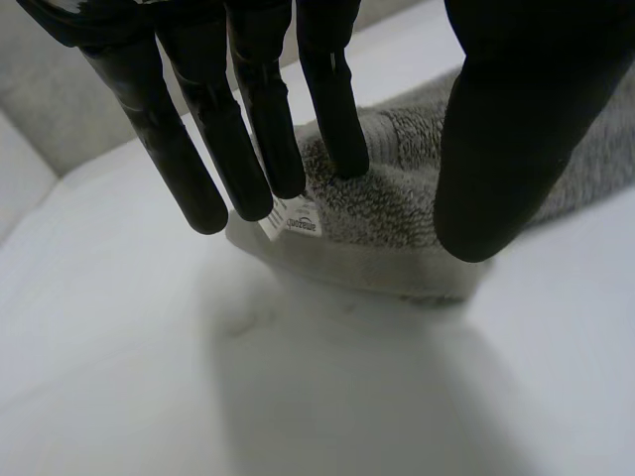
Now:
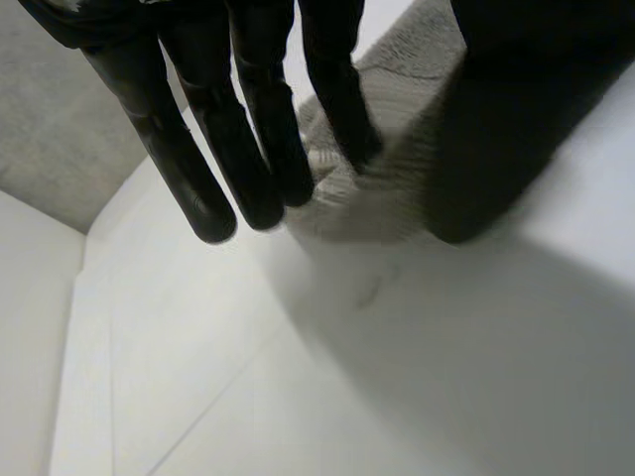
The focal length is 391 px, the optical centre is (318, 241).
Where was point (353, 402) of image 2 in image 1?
[181, 413]
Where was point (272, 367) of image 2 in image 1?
[137, 359]
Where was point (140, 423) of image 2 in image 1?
[3, 368]
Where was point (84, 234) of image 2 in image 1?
[58, 177]
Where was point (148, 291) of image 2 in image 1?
[80, 251]
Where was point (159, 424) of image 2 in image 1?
[18, 375]
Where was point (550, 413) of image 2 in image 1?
out of view
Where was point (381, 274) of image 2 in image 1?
[261, 314]
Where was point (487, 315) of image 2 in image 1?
[314, 380]
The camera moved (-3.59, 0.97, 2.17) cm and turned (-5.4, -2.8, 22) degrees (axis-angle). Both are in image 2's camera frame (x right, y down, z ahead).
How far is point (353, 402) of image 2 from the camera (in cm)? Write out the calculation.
In image 1: (181, 413)
Lens distortion: small
Corrected for the turn = (181, 413) rotated by (5.4, 2.8, -22) degrees = (270, 402)
Disparity in x = 270 − 353 = -83 px
Pixels from centre = 270 − 318 = -48 px
Depth = (focal length × move right − pixels from centre × move ahead) ÷ disparity = (391 × (-3.59) − (-48) × 2.17) ÷ (-83) = (-1403.69 − (-104.16)) ÷ (-83) = -1299.53 ÷ (-83) = 15.7 cm
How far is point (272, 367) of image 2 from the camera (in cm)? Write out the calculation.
In image 1: (137, 359)
Lens distortion: small
Corrected for the turn = (137, 359) rotated by (5.4, 2.8, -22) degrees = (212, 371)
Disparity in x = 212 − 272 = -60 px
Pixels from centre = 212 − 318 = -106 px
Depth = (focal length × move right − pixels from centre × move ahead) ÷ disparity = (391 × (-3.59) − (-106) × 2.17) ÷ (-60) = (-1403.69 − (-230.02)) ÷ (-60) = -1173.67 ÷ (-60) = 19.6 cm
